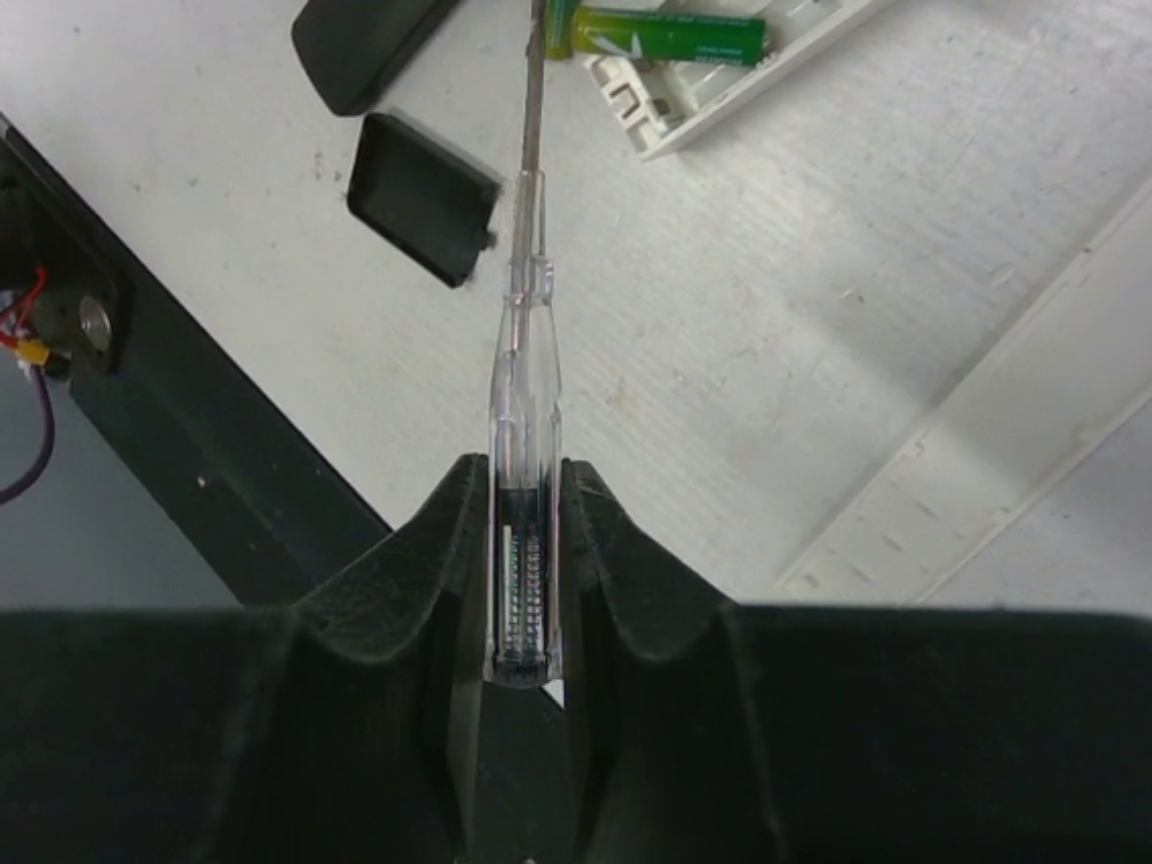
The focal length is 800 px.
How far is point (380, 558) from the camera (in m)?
0.093
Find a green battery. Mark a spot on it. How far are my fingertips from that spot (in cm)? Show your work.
Where the fingertips would meet: at (523, 475), depth ≈ 14.9 cm
Green battery: at (680, 37), depth ≈ 18.3 cm
Ahead = object depth - fingertip depth = 18.3 - 14.9 = 3.4 cm
Right of the fingertips ≈ 3.5 cm
Down from the fingertips ≈ -9.6 cm
Total distance = √(ahead² + right² + down²) = √(3.4² + 3.5² + (-9.6)²) = 10.8 cm
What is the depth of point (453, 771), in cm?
6.8
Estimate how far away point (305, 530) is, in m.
0.375
